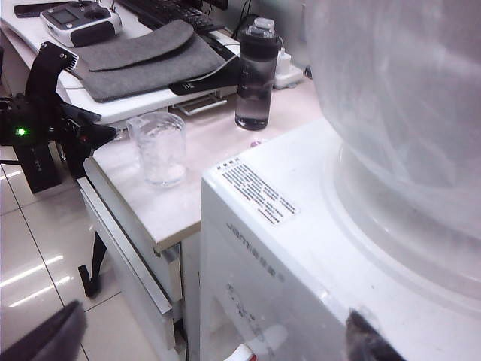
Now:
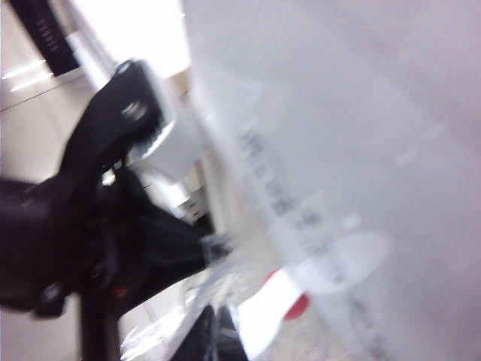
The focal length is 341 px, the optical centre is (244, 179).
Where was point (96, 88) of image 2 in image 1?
[99, 219]
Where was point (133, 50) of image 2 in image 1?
[152, 215]
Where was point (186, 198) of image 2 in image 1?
[169, 306]
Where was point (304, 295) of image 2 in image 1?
[251, 356]
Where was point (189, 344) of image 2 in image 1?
on the gripper
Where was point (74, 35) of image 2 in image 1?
[82, 178]
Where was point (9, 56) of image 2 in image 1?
out of view
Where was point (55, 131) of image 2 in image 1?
[31, 243]
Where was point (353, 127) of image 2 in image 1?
[259, 290]
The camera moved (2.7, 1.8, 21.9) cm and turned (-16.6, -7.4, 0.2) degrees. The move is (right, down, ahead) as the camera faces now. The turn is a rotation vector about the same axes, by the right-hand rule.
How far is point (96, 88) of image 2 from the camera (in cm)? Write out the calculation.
Match in image 1: (99, 219)
Lens distortion: small
With the camera's turn undone = (99, 219) rotated by (16.6, 7.4, -0.2) degrees = (148, 120)
Shift in x = 148 − 96 = 52 px
Pixels from centre = 148 − 244 = -96 px
Depth = (focal length × move right − pixels from centre × move ahead) ÷ shift = (341 × 2.7 − (-96) × 21.9) ÷ 52 = (920.7 − (-2102.4)) ÷ 52 = 3023.1 ÷ 52 = 58.1 cm
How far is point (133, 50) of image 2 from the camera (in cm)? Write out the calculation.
Match in image 1: (152, 215)
Lens distortion: small
With the camera's turn undone = (152, 215) rotated by (16.6, 7.4, -0.2) degrees = (197, 116)
Shift in y = 116 − 50 = 66 px
Pixels from centre = 116 − 179 = -63 px
Depth = (focal length × move down − pixels from centre × move ahead) ÷ shift = (341 × 1.8 − (-63) × 21.9) ÷ 66 = (613.8 − (-1379.7)) ÷ 66 = 1993.5 ÷ 66 = 30.2 cm
